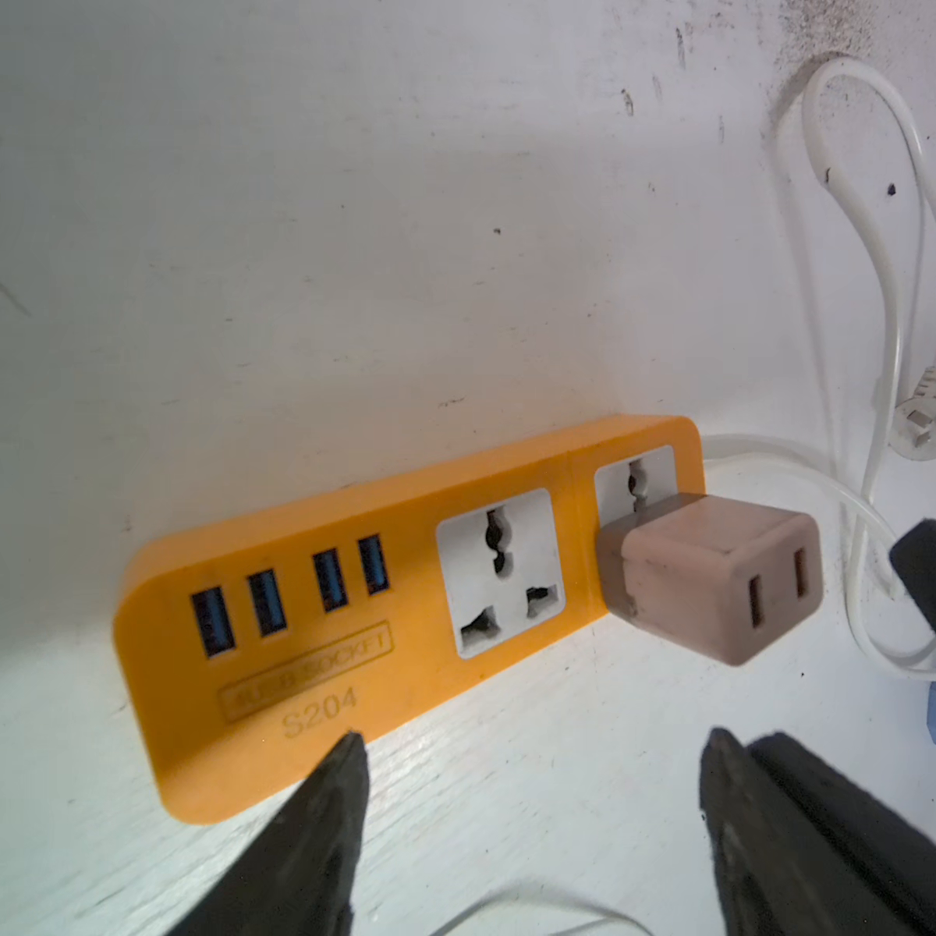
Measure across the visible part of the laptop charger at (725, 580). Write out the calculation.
True span ~ 5.8 cm
Opposite edges: (597, 558), (821, 598)
Span in the image = sqrt((821 - 597)**2 + (598 - 558)**2) = 228 px
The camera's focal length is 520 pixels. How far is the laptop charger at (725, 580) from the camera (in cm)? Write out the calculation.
Depth = focal length * true span / span in the image = 520 * 5.8 / 228 = 13.2 cm
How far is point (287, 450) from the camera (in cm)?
13.3
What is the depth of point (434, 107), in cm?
15.0
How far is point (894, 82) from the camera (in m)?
0.300
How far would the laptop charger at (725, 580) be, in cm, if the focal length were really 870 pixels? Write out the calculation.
Depth = focal length * true span / span in the image = 870 * 5.8 / 228 = 22.1 cm
